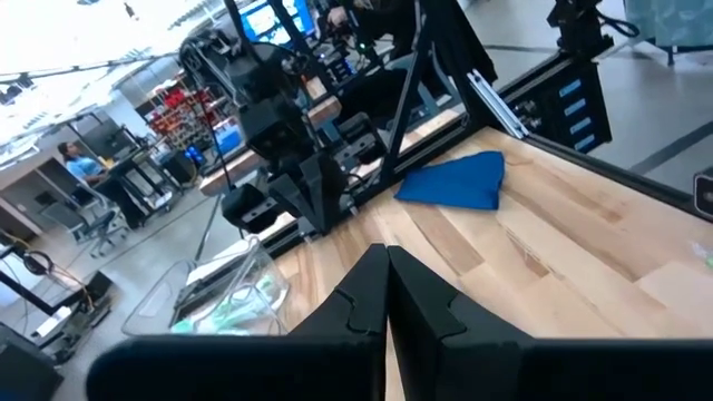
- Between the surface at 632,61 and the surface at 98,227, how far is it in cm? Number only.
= 605
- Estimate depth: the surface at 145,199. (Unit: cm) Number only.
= 507
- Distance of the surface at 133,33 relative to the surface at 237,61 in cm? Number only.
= 532
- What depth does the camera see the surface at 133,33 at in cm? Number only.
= 452
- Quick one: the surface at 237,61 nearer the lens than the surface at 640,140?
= Yes.
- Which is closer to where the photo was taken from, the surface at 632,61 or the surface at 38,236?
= surface at 632,61
